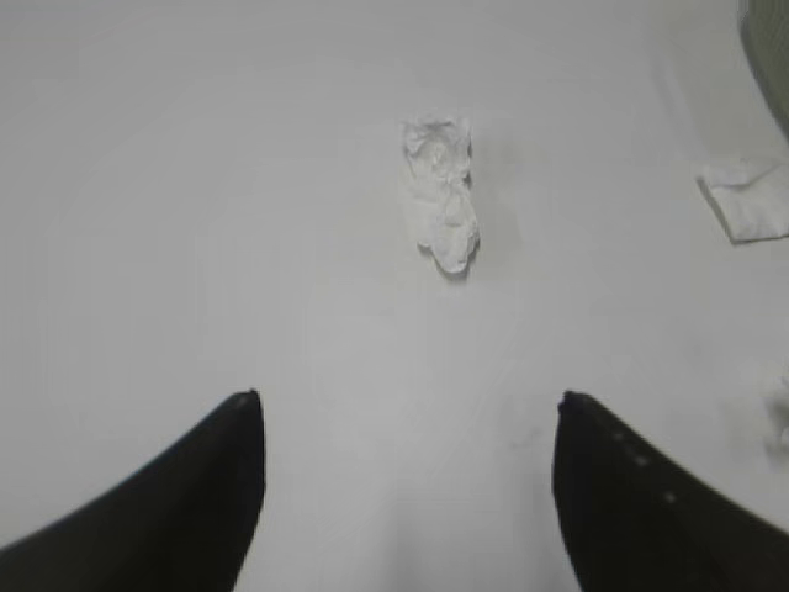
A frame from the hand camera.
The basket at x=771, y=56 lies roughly 372 millimetres from the fingertips.
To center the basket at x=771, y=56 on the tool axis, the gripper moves 223 millimetres right and 64 millimetres up.
